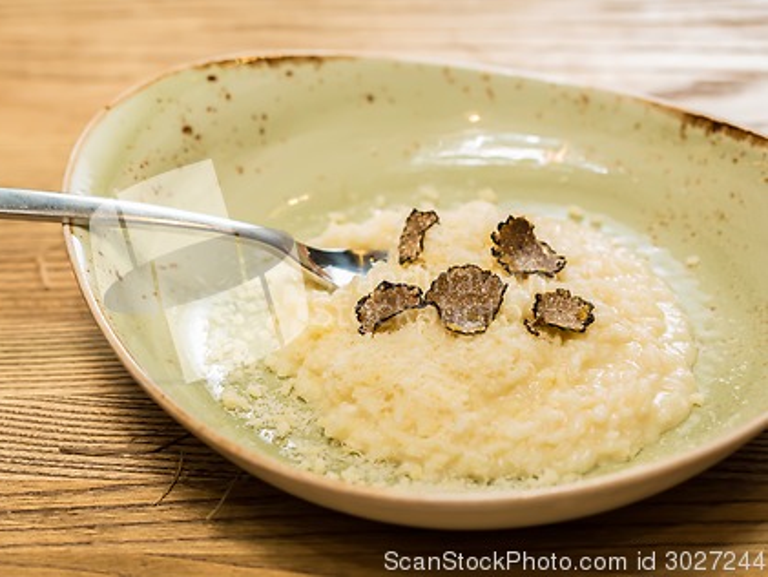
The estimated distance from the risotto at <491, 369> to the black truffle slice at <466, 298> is 0.031 m.
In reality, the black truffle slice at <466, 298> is 0.026 m wide.
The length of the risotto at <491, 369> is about 0.150 m.
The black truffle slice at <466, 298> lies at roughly 0.512 m from the camera.
